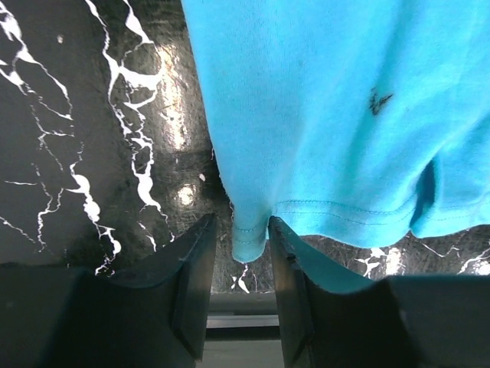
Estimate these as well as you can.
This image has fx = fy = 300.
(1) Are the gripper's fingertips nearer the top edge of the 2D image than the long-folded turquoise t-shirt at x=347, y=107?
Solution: no
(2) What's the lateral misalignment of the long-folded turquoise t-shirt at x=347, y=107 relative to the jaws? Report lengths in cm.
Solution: right 4.7 centimetres
